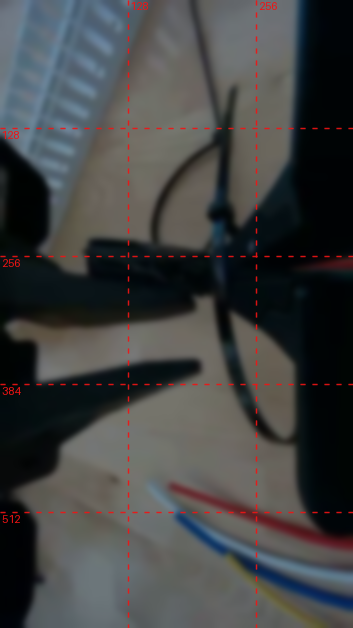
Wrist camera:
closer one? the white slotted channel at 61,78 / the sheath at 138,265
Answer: sheath
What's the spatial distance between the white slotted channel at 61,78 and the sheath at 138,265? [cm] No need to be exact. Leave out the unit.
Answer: 18
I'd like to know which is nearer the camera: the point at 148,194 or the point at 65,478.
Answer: point at 148,194
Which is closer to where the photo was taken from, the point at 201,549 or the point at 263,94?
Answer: point at 263,94
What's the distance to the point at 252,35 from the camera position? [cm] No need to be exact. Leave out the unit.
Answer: 17
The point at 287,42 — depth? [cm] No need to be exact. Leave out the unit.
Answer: 16
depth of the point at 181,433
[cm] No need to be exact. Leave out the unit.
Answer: 22
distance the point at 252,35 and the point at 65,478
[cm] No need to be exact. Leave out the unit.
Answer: 37
